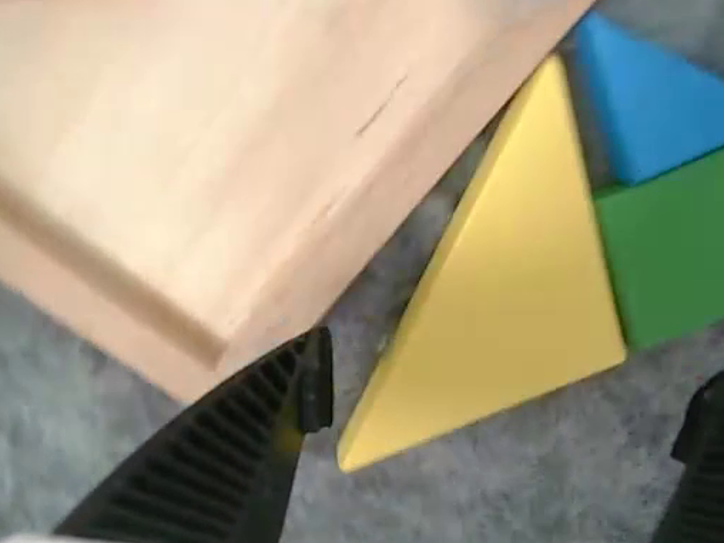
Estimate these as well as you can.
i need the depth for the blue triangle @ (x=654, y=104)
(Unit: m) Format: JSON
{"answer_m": 0.125}

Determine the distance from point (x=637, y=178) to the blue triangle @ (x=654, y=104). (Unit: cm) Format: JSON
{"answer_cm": 1.5}

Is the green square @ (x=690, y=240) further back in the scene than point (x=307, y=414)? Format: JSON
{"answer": true}

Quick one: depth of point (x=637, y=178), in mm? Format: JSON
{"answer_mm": 129}

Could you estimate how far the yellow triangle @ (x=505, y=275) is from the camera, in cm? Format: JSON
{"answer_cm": 13.4}

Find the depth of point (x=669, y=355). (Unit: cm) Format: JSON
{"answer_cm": 15.3}

